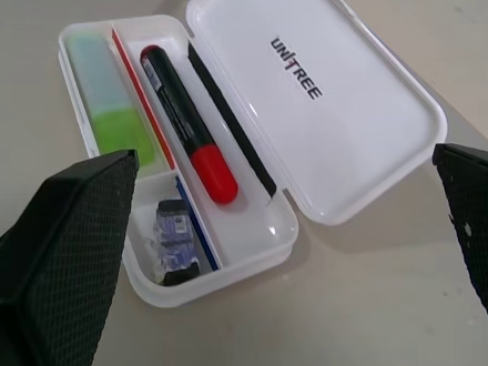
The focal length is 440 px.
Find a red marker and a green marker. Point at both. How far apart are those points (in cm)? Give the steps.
Red marker: pixel (200, 146), depth: about 24.7 cm
Green marker: pixel (119, 126), depth: about 24.7 cm
Gap across the image: about 4.7 cm
Depth gap = 24.7 - 24.7 = 0.0 cm
Distance = sqrt(gap across the image^2 + depth gap^2) = sqrt(4.7^2 + 0.0^2) = 4.7 cm
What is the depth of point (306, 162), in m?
0.240
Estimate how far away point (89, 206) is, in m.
0.073
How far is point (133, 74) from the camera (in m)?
0.279
